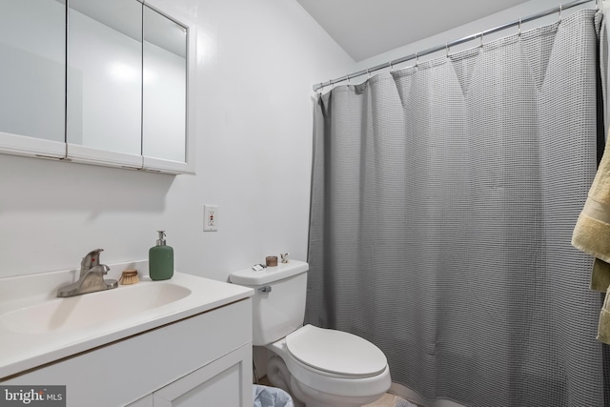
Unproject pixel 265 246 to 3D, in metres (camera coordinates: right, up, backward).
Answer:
(-0.22, -0.23, -1.53)

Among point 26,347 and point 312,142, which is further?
point 312,142

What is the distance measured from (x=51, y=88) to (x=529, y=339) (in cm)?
198

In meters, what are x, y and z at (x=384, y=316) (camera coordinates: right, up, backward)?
(0.45, -0.65, -1.59)

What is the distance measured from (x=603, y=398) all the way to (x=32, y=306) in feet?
6.08

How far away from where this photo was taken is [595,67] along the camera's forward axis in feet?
3.50

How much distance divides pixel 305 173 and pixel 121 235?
1.14 meters

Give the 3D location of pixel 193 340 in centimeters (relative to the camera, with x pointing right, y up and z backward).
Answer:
(-28, -34, -69)

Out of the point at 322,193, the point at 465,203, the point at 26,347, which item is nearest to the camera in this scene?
the point at 26,347

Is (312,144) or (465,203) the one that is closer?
(465,203)

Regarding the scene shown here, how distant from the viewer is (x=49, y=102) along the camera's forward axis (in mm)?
797

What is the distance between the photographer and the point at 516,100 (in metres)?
1.27

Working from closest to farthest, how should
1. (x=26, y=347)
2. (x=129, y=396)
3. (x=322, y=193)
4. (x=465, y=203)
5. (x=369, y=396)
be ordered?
(x=26, y=347) < (x=129, y=396) < (x=369, y=396) < (x=465, y=203) < (x=322, y=193)

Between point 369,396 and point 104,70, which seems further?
point 369,396

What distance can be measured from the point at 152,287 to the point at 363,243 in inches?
45.6

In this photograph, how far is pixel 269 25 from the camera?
61.9 inches

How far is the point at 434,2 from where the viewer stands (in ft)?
5.62

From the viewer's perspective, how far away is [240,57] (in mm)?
1401

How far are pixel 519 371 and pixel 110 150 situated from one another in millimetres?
1850

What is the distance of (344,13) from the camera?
1833 millimetres

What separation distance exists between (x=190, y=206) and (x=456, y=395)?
156 centimetres

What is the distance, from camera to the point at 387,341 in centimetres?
159

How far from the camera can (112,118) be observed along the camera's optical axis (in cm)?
93
